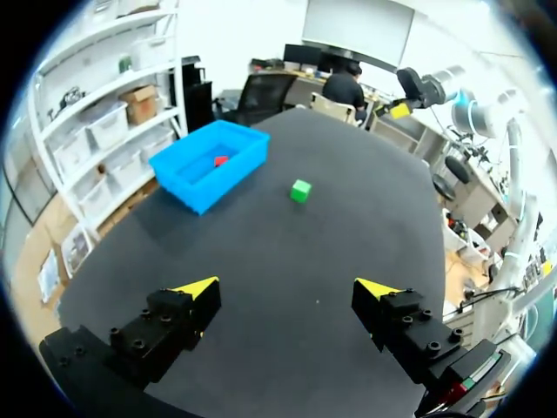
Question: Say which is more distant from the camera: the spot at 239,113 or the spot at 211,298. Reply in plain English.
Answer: The farther one is the spot at 239,113.

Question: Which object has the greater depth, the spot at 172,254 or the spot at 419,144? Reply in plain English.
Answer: The spot at 419,144 is the farther one.

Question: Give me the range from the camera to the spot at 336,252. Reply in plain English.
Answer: About 0.304 metres.

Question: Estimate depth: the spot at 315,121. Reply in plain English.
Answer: Around 0.683 metres.

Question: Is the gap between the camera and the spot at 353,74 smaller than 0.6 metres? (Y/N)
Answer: N

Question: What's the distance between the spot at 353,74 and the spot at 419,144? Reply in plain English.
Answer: Close to 1.409 metres.

